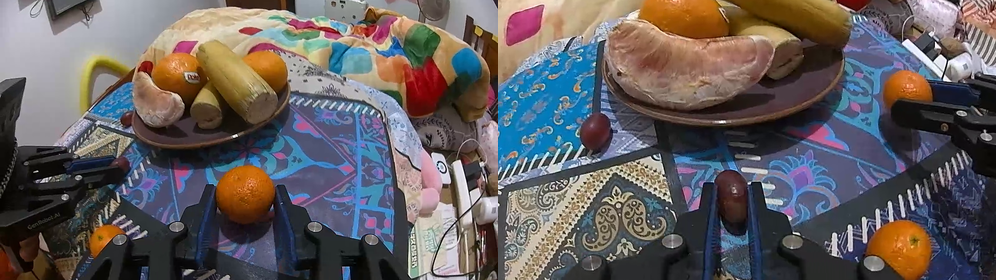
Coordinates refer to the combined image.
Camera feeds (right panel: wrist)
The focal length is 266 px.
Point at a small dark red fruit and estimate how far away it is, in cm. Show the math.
Position in the image: (732, 210)
Endpoints: (728, 169), (736, 224)
Size in the image = √((736 − 728)² + (224 − 169)²) = 56 px
Actual size ≈ 2.7 cm
Depth = focal length × actual size ÷ size in the image = 266 × 2.7 ÷ 56 = 12.8 cm
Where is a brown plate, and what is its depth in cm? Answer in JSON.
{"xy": [734, 116], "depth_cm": 14.8}
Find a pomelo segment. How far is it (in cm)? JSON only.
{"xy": [686, 70], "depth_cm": 14.9}
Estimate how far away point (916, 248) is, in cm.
8.4
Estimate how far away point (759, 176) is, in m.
0.145
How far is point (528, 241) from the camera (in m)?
0.108
